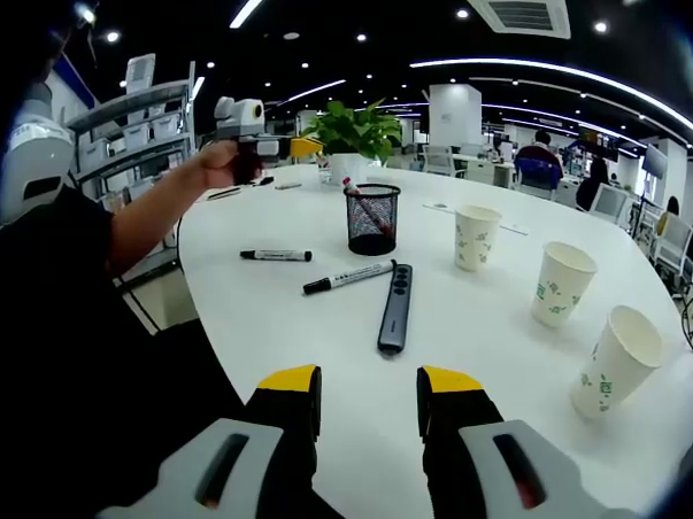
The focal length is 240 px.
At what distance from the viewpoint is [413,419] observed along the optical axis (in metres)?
0.146

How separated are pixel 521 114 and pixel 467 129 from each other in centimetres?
222.8

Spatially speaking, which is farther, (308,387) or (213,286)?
(213,286)

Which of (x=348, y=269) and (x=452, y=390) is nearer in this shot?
(x=452, y=390)

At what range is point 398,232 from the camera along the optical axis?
0.460 meters

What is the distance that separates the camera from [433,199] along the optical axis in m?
0.692

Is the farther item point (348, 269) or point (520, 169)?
point (520, 169)

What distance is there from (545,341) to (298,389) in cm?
25.5

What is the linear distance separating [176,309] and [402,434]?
191.8 centimetres

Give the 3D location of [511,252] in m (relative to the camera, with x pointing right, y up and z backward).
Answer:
(0.299, 0.014, -0.366)

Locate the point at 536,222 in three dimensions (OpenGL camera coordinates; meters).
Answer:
(0.518, 0.104, -0.510)

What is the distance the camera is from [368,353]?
0.691 ft

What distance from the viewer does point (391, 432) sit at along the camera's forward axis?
0.139 m

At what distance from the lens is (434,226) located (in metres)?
0.484

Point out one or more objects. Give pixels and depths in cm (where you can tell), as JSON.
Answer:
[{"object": "grey laser pointer", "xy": [394, 306], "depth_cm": 24.6}, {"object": "black mesh pen holder", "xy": [371, 218]}, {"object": "white table", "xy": [320, 358], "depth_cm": 20.8}, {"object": "potted plant", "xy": [354, 136], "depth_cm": 75.5}, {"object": "red-capped marker", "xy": [348, 187], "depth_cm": 37.6}]

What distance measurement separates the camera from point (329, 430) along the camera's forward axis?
14.4cm

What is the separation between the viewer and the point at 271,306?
0.279 meters

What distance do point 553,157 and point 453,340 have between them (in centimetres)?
267.0
